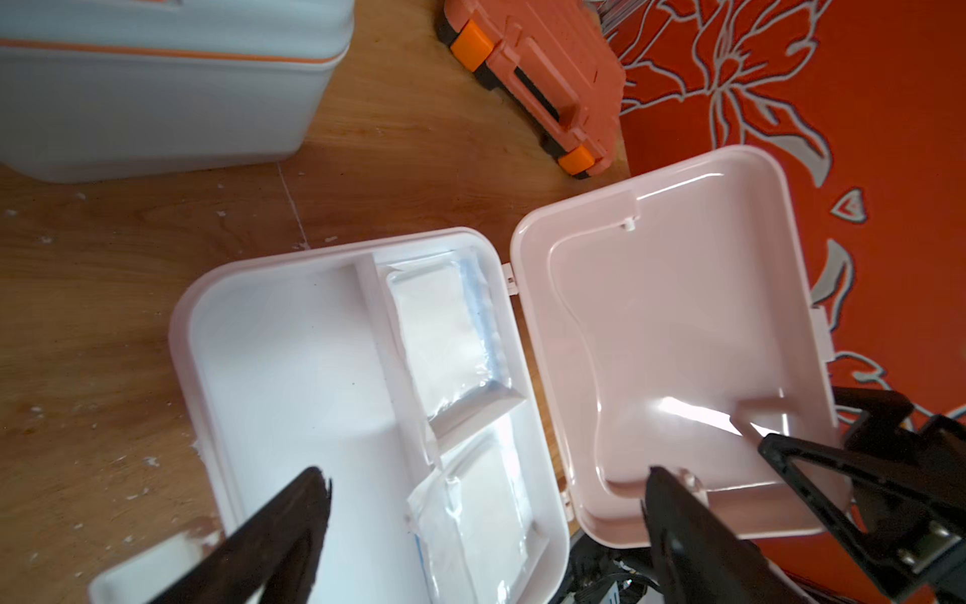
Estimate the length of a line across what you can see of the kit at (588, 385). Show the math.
Physical size ~ 31.4 cm
Endpoints: (208, 474), (827, 330)
Apparent size = sqrt((827 - 208)**2 + (474 - 330)**2) = 636 px
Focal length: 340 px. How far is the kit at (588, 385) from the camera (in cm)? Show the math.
Distance = focal length * physical size / apparent size = 340 * 31.4 / 636 = 16.8 cm
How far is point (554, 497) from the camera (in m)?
0.225
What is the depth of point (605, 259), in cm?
23.9
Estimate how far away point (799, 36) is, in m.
0.471
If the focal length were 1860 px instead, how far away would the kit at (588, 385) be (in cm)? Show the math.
Distance = focal length * physical size / apparent size = 1860 * 31.4 / 636 = 91.8 cm
